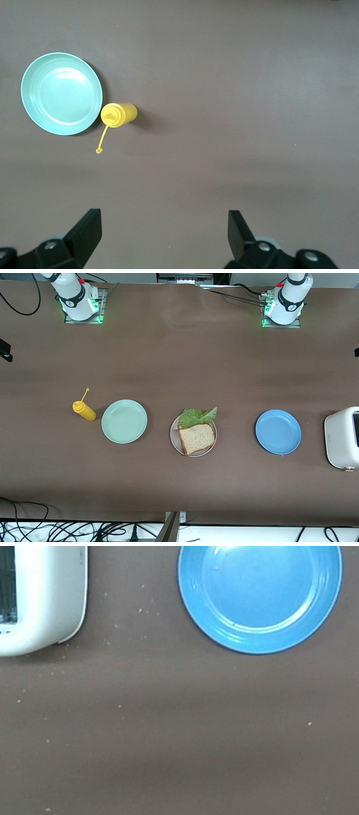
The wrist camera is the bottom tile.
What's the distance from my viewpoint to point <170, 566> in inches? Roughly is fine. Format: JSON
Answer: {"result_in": 24}
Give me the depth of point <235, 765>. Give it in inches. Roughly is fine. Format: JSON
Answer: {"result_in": 26}
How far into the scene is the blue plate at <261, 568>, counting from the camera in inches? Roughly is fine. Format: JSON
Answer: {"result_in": 23}
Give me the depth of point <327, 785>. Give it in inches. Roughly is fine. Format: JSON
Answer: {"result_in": 26}
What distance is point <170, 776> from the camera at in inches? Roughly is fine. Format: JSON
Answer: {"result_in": 26}
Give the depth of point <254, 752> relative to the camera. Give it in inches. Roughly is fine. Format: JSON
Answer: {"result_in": 26}
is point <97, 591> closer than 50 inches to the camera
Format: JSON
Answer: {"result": true}
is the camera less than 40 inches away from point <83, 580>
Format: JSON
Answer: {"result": true}
